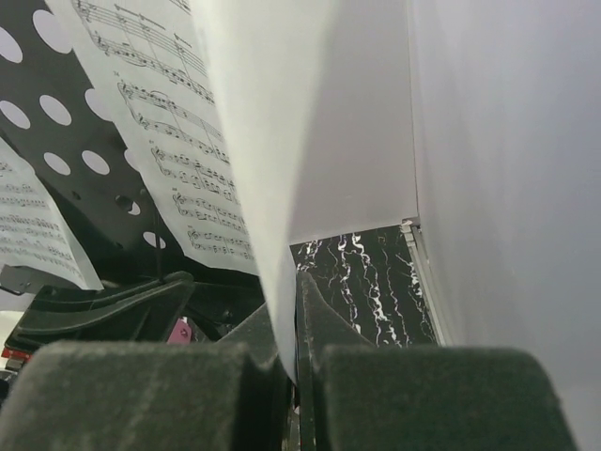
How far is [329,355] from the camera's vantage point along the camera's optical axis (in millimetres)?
37

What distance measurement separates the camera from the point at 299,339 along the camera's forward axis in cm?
8.0

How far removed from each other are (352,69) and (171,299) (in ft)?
1.869

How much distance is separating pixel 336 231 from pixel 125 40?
837 millimetres

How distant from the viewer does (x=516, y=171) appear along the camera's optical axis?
246mm

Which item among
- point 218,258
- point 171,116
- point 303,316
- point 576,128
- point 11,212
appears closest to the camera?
point 303,316

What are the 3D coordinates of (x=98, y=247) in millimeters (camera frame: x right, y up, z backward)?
(-198, -18, -357)

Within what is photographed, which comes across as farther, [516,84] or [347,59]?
[347,59]

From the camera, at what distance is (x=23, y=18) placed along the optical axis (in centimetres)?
19.3

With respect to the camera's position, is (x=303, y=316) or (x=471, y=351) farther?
(x=303, y=316)

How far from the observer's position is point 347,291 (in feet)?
2.813

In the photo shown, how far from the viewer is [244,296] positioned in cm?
34.0

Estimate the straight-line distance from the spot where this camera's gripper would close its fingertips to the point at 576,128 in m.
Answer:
0.145

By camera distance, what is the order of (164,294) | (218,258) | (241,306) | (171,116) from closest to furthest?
1. (171,116)
2. (164,294)
3. (218,258)
4. (241,306)

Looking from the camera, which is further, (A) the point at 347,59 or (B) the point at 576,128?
(A) the point at 347,59

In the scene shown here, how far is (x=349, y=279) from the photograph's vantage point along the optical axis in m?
0.880

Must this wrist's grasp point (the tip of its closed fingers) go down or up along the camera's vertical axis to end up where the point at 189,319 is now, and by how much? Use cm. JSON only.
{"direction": "down", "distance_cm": 7.0}

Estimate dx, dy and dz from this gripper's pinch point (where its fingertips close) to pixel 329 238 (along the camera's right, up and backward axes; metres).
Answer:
(0.077, -0.004, -0.840)

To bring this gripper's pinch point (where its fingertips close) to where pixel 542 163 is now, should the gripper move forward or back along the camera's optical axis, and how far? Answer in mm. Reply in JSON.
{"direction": "forward", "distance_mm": 57}

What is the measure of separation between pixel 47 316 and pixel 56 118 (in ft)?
0.460

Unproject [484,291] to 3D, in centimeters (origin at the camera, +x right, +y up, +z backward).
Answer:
(20.5, -7.0, -40.9)

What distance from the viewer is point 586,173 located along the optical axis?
0.168 metres

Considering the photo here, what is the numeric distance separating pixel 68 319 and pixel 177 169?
5.46 inches

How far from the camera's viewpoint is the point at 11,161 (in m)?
0.293

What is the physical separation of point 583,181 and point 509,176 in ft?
0.297

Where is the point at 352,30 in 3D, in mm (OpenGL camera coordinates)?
(90, 345, -635)

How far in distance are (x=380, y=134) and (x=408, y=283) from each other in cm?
33.6
